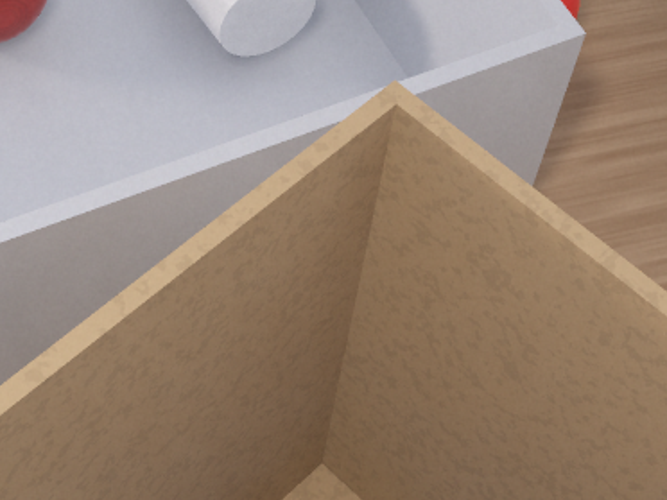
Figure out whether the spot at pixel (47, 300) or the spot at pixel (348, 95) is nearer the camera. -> The spot at pixel (47, 300), I think.
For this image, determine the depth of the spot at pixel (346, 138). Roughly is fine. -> It's roughly 395 mm from the lens.
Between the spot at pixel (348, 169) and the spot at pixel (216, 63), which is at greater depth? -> The spot at pixel (216, 63) is the more distant one.
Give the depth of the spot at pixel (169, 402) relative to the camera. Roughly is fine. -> Approximately 417 mm.
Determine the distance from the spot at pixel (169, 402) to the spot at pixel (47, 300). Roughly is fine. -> Around 124 mm, point to point.
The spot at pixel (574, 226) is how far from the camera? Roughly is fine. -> Its depth is about 386 mm.
